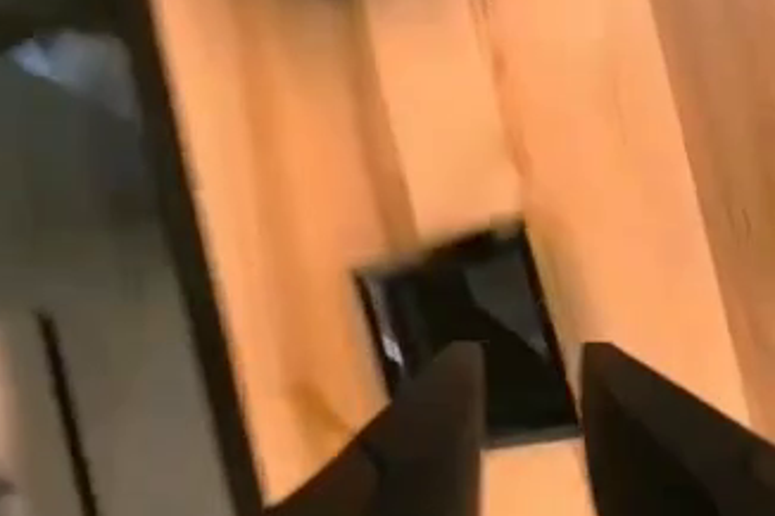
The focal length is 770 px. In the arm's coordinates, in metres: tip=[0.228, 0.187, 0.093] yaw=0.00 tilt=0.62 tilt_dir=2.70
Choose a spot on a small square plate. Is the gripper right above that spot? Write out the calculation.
Small square plate: at (455, 296)
Spot straight below the gripper: (727, 277)
Gap right in the picture ~ -0.076 m
Gap up in the picture ~ -0.011 m
Picture right, in the arm's axes = (cos(yaw), sin(yaw)) = (cos(0.00), sin(0.00)) = (1.000, 0.000)
Picture up, in the arm's axes = (-sin(yaw), cos(yaw)) = (0.000, 1.000)
Move = gap right * picture right + gap up * picture up = -0.076 * (1.000, 0.000) + (-0.011) * (0.000, 1.000) = (-0.076, -0.011) m
Goal = tip + move = (0.228, 0.187) + (-0.076, -0.011) = (0.152, 0.176) m
Distance to move = sqrt((-0.076)**2 + (-0.011)**2) = 0.077 m
Lined up (within 0.02 m)? 0.077 >= 0.02, so no
